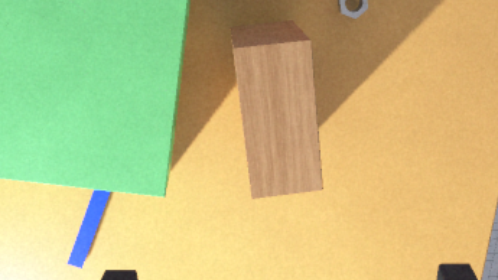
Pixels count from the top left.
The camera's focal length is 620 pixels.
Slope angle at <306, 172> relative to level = 0°
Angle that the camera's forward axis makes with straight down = 18°
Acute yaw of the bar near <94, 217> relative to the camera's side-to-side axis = 68°
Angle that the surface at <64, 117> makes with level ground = 0°
